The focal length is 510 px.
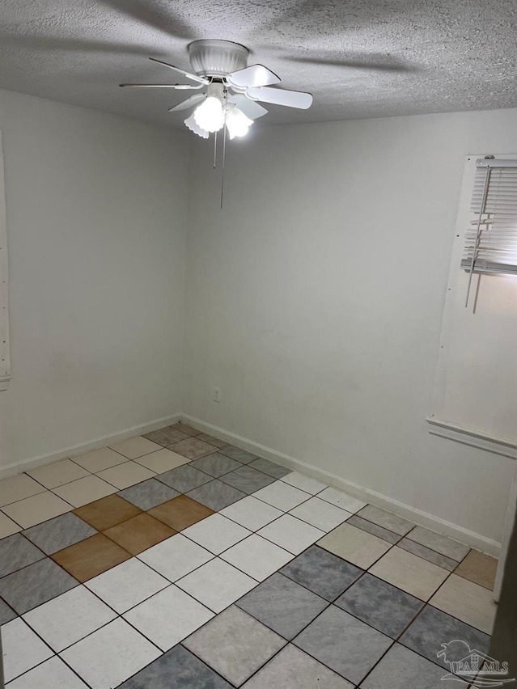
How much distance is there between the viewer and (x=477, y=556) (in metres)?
2.85

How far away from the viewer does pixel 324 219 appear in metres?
3.33

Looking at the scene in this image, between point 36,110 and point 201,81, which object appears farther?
point 36,110

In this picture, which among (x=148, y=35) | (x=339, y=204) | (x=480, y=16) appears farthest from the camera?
(x=339, y=204)

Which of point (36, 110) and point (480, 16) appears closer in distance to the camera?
point (480, 16)

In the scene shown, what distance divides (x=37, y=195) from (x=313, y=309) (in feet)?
6.30

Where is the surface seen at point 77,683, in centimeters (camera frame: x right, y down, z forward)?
(-67, 126, 189)

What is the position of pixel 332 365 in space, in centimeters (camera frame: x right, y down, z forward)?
(50, 14, 341)

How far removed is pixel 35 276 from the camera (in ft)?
10.7

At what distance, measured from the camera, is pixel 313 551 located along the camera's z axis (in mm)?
2786

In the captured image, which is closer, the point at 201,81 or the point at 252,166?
the point at 201,81

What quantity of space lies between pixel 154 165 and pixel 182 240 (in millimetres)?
618

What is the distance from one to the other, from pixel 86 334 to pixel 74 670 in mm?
2207

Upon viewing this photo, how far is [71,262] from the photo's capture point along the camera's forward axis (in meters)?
3.45

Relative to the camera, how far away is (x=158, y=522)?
296cm

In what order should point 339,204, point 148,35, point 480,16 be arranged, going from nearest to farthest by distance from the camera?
point 480,16, point 148,35, point 339,204

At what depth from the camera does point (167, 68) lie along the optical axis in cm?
230

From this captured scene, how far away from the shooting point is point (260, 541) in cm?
284

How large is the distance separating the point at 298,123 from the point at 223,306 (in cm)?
143

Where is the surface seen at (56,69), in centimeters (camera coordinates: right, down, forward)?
(-97, -132, 244)

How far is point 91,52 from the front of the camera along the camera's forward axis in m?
2.14

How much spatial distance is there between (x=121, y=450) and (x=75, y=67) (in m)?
2.57

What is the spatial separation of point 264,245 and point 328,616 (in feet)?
7.84
